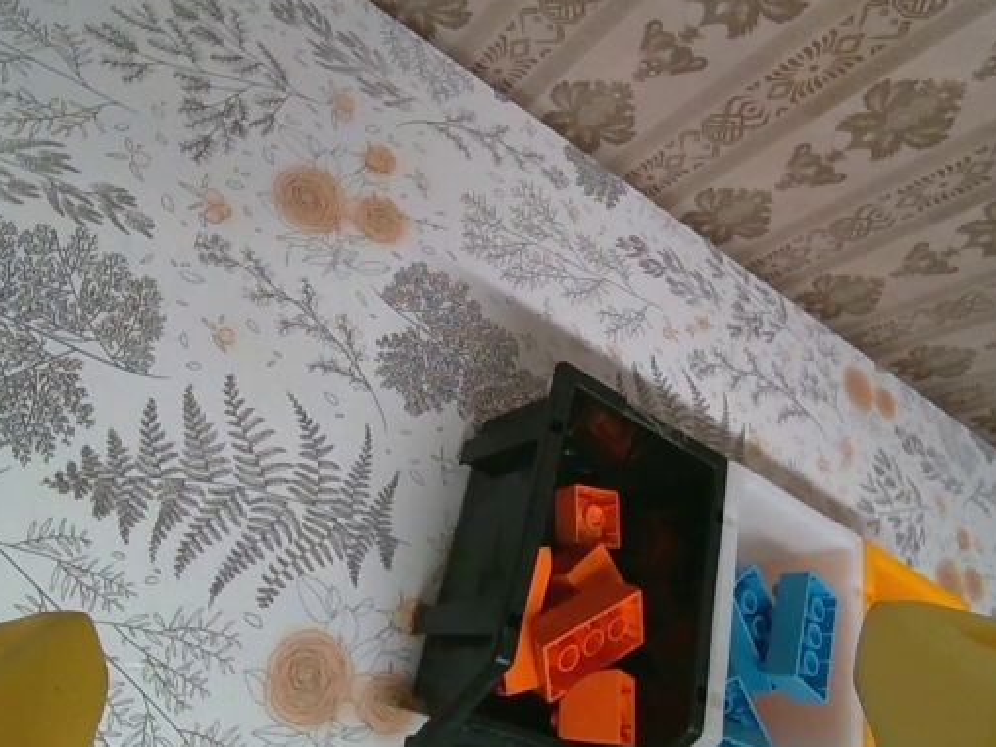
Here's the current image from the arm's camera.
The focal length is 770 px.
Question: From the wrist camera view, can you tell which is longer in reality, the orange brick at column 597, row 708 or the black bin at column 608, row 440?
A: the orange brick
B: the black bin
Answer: B

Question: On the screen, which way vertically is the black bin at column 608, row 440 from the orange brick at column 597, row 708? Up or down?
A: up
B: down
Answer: A

